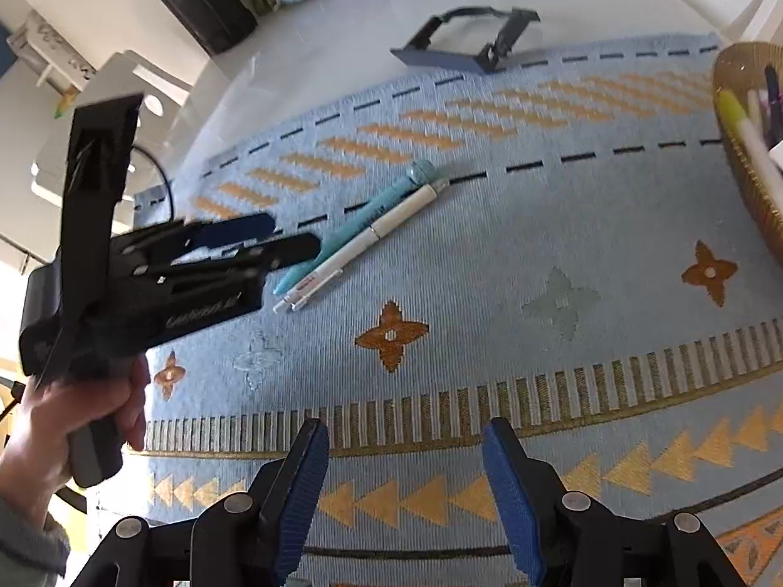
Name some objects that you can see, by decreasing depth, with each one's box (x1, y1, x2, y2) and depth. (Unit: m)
1. white chair: [31, 50, 192, 233], 0.456 m
2. white pen: [273, 180, 448, 313], 0.255 m
3. teal pen: [275, 160, 438, 296], 0.248 m

